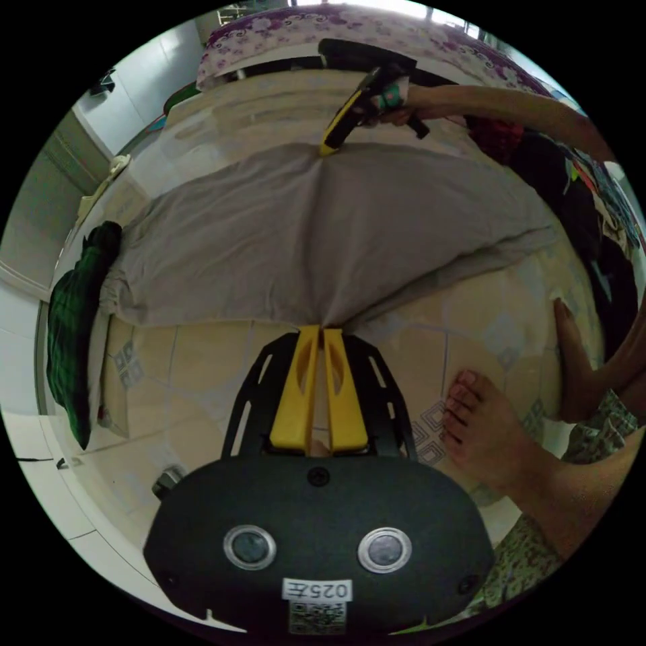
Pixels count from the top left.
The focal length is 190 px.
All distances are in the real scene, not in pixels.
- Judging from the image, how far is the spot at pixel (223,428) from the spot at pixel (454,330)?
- 0.297 m
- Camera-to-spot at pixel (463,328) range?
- 0.190 m
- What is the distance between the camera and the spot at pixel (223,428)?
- 0.187 m
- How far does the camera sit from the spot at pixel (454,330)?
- 0.191 m
